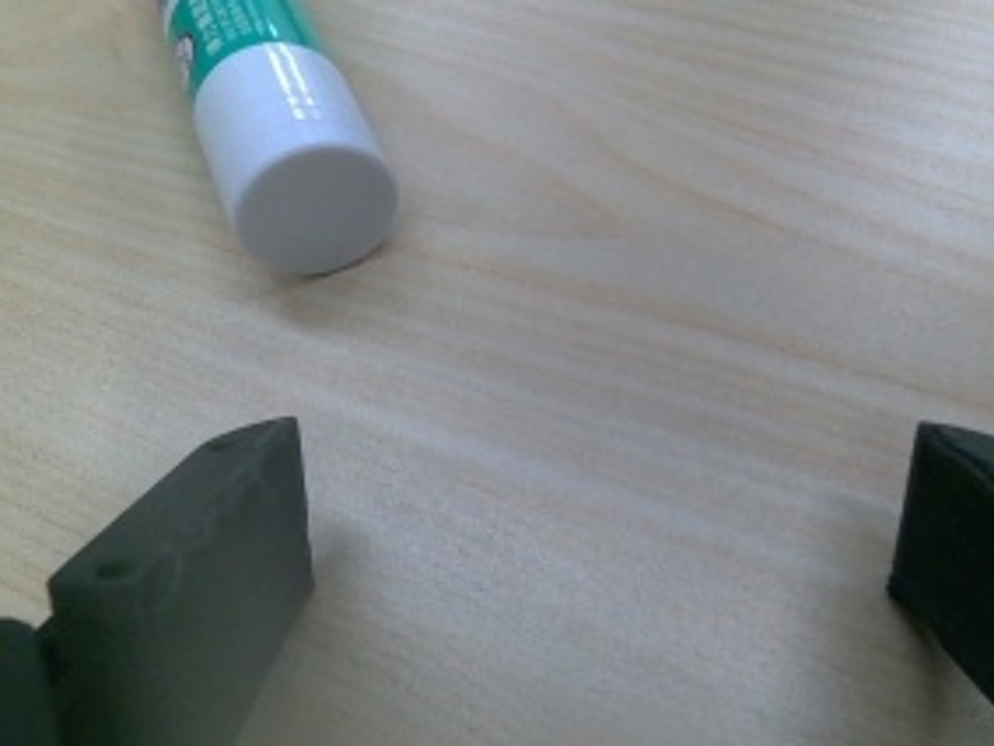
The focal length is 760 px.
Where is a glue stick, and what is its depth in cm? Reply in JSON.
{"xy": [302, 173], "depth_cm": 11.1}
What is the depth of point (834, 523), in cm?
10.9
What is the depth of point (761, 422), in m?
0.117
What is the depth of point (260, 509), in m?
0.078
